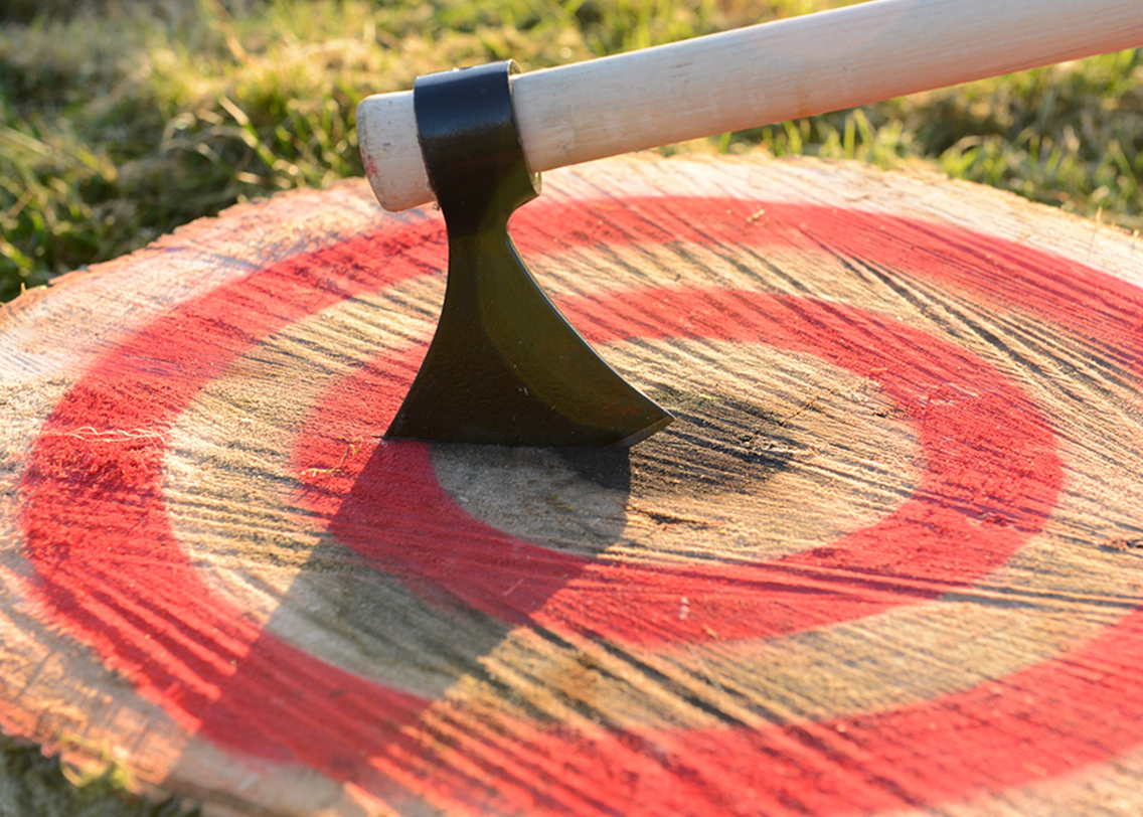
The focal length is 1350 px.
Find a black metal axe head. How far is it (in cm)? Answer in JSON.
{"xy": [502, 301], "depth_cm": 50.6}
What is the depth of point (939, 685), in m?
0.421
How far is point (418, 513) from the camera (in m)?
0.488
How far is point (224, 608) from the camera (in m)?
0.448
